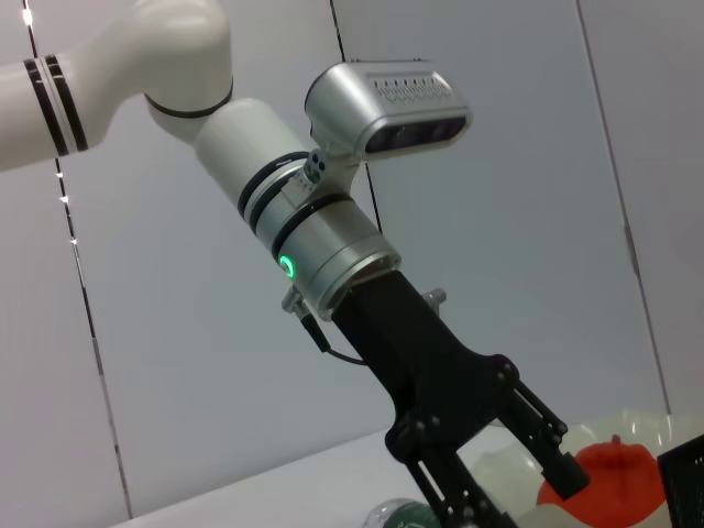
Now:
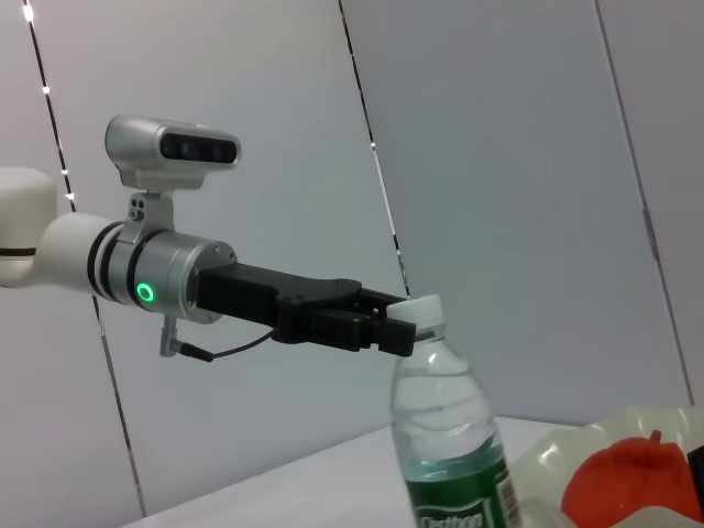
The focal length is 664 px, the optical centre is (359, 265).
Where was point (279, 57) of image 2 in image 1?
[275, 69]
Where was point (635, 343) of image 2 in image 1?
[614, 354]
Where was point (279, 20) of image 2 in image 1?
[276, 32]
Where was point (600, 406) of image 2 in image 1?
[580, 414]
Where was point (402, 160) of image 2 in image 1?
[392, 171]
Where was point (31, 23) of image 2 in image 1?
[30, 26]
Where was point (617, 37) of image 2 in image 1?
[602, 59]
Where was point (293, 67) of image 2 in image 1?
[287, 79]
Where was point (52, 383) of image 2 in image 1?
[42, 383]
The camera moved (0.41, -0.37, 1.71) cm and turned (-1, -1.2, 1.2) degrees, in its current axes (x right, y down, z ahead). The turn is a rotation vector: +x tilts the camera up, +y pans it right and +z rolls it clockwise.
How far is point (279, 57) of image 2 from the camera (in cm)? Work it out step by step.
Match in image 1: (275, 69)
Lens distortion: small
With the camera's turn undone = (275, 69) rotated by (1, 1.2, -1.2) degrees = (284, 59)
Parallax in x = 284 - 279 = 5 px, too small to triangulate
Estimated depth: about 88.9 cm
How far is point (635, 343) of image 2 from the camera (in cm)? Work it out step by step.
Match in image 1: (614, 354)
Lens distortion: small
With the camera's turn undone = (614, 354) rotated by (1, 1.2, -1.2) degrees = (631, 337)
Parallax in y = 337 - 343 = -6 px, too small to triangulate
Estimated depth: about 63.0 cm
